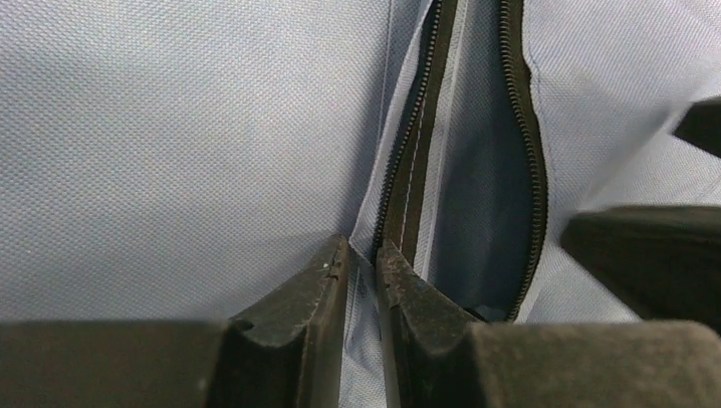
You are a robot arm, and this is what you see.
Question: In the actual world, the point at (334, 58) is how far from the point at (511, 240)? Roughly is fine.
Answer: Roughly 4 in.

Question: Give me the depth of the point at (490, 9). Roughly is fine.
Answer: Roughly 6 in.

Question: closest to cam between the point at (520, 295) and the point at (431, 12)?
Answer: The point at (431, 12).

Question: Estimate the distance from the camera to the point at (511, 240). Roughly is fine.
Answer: Roughly 6 in.

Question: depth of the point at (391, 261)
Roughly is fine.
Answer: Roughly 5 in.

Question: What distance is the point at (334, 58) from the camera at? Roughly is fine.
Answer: Roughly 5 in.

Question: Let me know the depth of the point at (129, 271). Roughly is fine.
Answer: Roughly 5 in.

